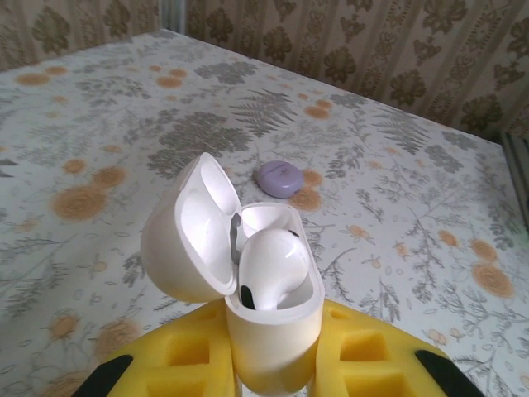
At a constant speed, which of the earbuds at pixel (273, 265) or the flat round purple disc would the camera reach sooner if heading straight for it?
The earbuds.
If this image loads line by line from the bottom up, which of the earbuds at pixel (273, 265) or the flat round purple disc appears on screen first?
The earbuds.
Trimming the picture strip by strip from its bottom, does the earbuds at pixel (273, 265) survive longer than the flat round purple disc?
No.
